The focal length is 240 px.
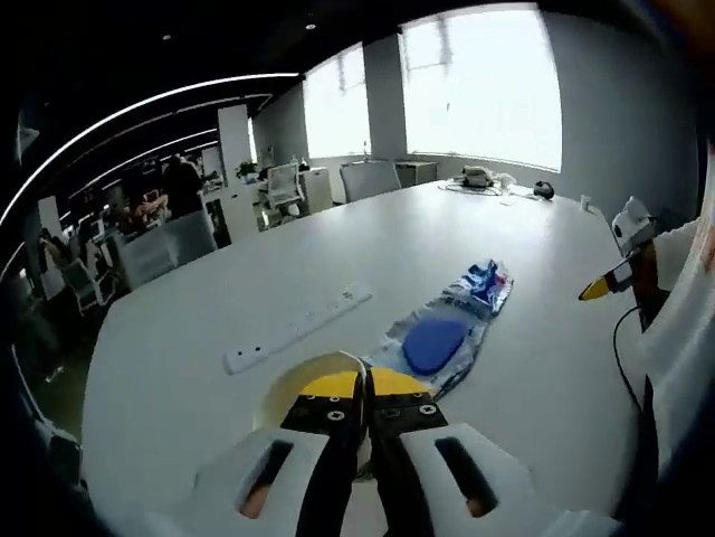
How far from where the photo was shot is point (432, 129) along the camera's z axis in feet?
7.268

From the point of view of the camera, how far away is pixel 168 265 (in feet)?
2.239

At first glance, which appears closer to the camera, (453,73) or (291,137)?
(453,73)

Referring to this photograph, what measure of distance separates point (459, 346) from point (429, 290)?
0.510ft

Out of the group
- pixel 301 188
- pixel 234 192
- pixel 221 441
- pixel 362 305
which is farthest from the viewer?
pixel 301 188

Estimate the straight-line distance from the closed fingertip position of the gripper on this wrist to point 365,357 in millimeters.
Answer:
205

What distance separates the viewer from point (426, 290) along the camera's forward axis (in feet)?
1.465

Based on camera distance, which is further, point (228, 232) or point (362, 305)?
point (228, 232)

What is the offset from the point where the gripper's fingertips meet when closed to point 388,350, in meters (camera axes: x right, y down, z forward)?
(0.036, 0.066, 0.185)

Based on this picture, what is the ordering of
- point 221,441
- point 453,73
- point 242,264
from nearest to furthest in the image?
point 221,441 < point 242,264 < point 453,73

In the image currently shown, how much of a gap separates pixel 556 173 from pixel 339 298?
2.142m

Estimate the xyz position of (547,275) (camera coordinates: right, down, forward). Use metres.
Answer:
(0.433, 0.023, 0.432)

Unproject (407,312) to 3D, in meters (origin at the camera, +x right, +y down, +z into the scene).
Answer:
(0.074, 0.080, 0.395)

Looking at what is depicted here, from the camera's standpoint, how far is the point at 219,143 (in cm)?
424.8

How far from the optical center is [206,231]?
799mm

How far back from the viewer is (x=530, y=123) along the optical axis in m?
1.418

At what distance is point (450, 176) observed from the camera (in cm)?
225.9

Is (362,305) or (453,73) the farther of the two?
(453,73)

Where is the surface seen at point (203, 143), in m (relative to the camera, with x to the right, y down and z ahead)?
(-4.032, -3.065, 4.330)

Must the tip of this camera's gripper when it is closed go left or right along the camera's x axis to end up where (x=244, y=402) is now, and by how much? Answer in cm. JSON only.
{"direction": "left", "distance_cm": 16.1}

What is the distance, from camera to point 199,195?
1961 millimetres

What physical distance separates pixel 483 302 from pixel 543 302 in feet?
0.509

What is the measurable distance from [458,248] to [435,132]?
2226 mm

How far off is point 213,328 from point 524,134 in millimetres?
2450

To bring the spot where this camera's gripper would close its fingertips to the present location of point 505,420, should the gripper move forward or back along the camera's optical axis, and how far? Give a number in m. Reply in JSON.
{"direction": "forward", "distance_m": 0.070}

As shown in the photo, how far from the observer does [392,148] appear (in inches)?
105.74

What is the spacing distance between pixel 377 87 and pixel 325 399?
130.96 inches
